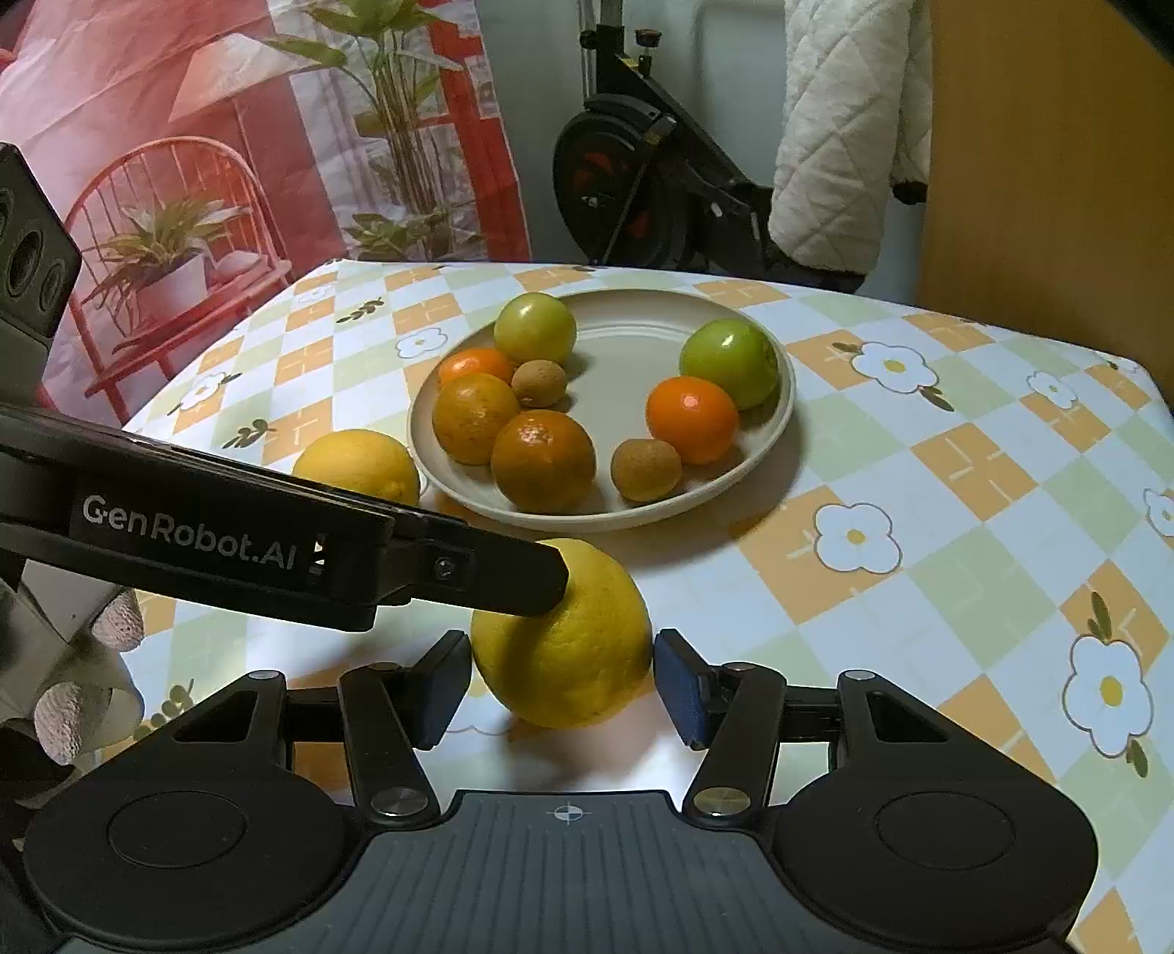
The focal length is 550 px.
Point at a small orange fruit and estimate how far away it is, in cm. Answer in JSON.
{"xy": [690, 415], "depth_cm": 22.3}
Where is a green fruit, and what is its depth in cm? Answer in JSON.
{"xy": [731, 352], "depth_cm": 23.6}
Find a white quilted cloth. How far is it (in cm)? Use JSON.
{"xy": [858, 100], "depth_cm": 43.1}
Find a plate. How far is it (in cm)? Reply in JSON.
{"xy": [633, 332], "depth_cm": 32.4}
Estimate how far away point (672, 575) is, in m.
0.213
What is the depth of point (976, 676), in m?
0.153
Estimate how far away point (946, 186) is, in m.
0.348
